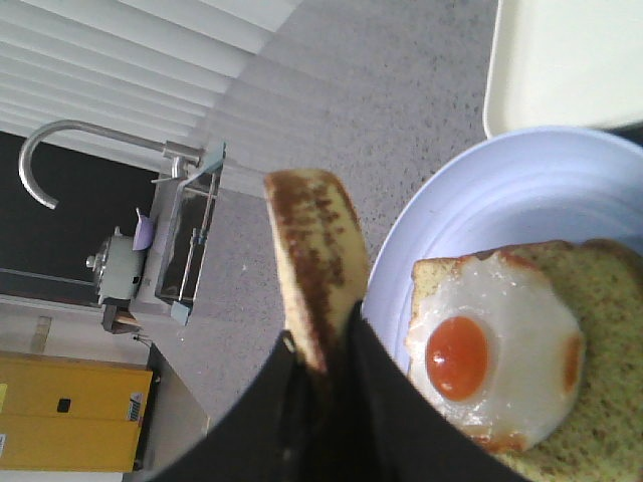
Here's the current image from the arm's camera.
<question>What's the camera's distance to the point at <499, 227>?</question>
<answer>0.271 metres</answer>
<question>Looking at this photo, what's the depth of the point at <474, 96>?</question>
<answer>0.322 metres</answer>
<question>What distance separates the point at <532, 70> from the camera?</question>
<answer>0.278 metres</answer>
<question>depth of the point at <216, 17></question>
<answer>0.856 metres</answer>
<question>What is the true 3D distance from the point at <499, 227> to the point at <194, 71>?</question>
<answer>0.969 metres</answer>
